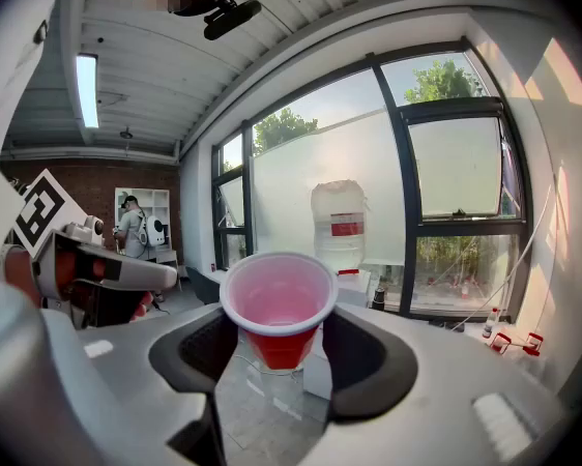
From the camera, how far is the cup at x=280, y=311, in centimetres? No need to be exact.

12 centimetres

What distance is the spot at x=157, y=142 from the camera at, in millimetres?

2272 millimetres

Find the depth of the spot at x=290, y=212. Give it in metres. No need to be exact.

1.66 metres

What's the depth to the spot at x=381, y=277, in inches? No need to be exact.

47 inches

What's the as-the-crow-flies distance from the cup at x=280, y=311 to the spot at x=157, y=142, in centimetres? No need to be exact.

397 centimetres

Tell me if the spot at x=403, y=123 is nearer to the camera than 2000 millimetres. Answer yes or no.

yes

